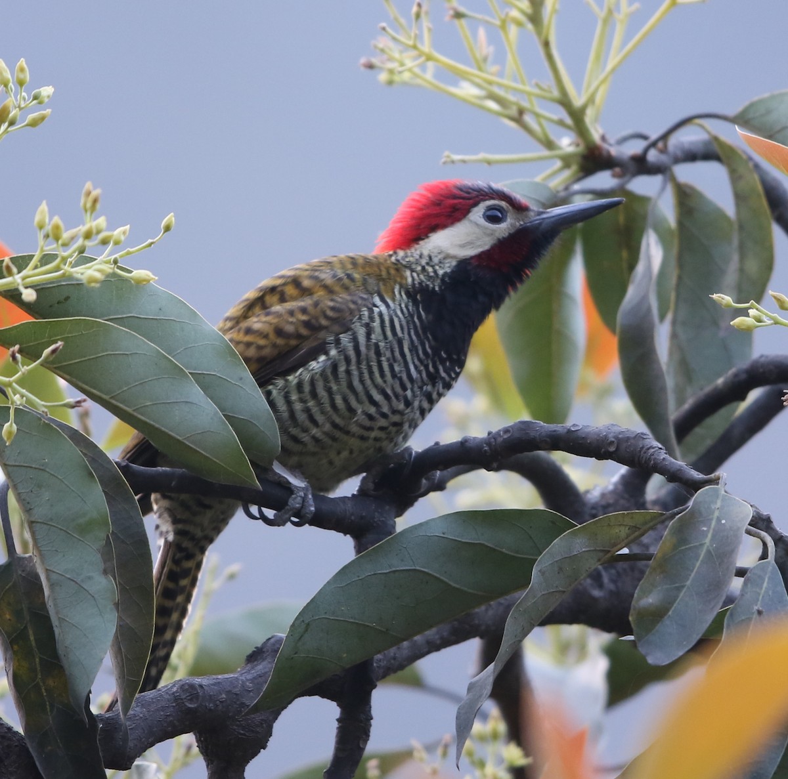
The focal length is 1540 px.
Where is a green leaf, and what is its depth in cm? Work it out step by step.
Location: (408, 591)
Endpoints: (252, 707), (550, 511)
Apparent size = sqrt((550 - 252)^2 + (707 - 511)^2) = 357 px
True size ≈ 9.7 cm
Distance from the camera = focal length * true size / apparent size = 1540 * 9.7 / 357 = 41.8 cm
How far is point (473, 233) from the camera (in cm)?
64.3
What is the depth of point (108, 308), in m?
0.41
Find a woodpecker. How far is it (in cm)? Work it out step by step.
Location: (358, 354)
Endpoints: (145, 688), (511, 192)
Apparent size = sqrt((511 - 145)^2 + (688 - 192)^2) = 616 px
True size ≈ 23.8 cm
Distance from the camera = focal length * true size / apparent size = 1540 * 23.8 / 616 = 59.5 cm
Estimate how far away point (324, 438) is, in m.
0.57
